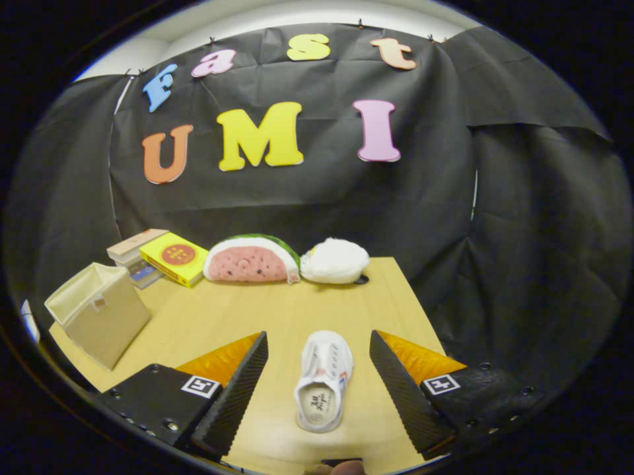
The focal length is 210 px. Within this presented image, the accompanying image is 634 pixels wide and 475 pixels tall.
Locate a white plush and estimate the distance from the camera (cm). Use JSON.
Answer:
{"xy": [335, 261], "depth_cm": 56.0}

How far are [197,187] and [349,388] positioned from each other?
953 mm

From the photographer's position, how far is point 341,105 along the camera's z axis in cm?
68.0

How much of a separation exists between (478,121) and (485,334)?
1.030 metres

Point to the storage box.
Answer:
(98, 315)

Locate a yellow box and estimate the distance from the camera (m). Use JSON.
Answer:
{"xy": [174, 258], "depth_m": 0.596}

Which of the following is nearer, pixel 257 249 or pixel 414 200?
pixel 257 249

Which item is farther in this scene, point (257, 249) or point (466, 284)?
point (466, 284)

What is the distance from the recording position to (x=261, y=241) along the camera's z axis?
23.41 inches

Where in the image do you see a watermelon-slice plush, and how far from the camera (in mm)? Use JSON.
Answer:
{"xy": [251, 259], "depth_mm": 578}

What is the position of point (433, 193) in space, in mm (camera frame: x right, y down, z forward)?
(489, -215, 784)

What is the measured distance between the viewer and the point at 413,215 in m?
0.824

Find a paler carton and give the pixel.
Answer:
(134,245)

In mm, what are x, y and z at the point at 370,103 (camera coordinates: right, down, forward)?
(209, -618, 665)

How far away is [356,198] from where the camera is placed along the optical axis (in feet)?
2.667

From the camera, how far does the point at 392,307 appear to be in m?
0.477

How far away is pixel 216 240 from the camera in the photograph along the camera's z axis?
87.4 centimetres

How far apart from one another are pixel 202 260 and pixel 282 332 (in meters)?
0.418

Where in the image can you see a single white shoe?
(323, 381)

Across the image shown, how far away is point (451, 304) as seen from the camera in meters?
0.872

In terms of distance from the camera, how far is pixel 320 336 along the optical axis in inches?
12.92

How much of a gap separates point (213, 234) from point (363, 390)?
34.19 inches

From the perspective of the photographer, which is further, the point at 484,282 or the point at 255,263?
the point at 484,282
